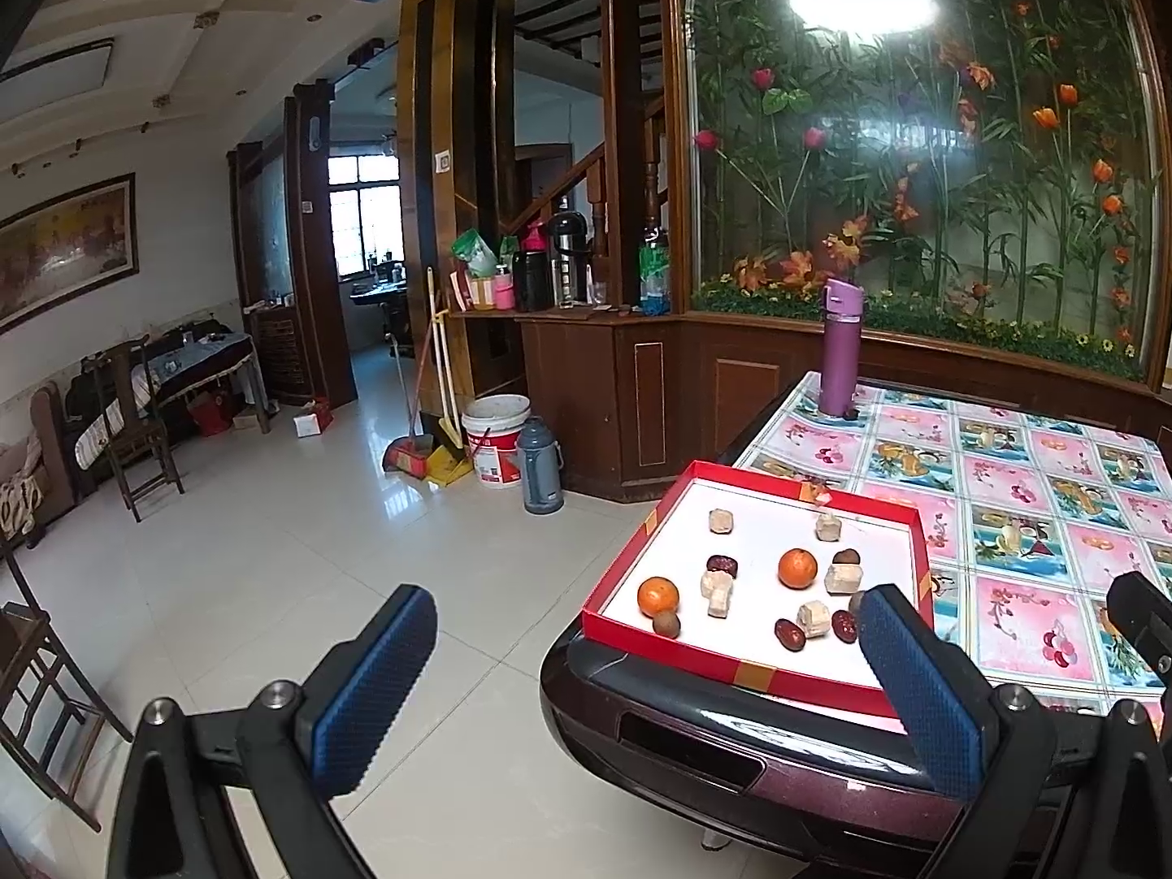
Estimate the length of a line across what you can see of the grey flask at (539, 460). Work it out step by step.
True size ≈ 37.6 cm
Opposite edges: (535, 416), (545, 514)
Size in pixels = √((545 - 535)² + (514 - 416)²) = 99 px
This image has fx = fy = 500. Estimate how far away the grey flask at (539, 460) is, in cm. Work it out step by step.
Depth = focal length × true size / size in pixels = 500 × 37.6 / 99 = 189.9 cm
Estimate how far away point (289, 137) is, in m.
2.36
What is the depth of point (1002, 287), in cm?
124.9
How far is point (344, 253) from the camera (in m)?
4.38
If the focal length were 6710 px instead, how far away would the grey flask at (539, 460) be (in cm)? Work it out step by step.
Depth = focal length × true size / size in pixels = 6710 × 37.6 / 99 = 2548.4 cm
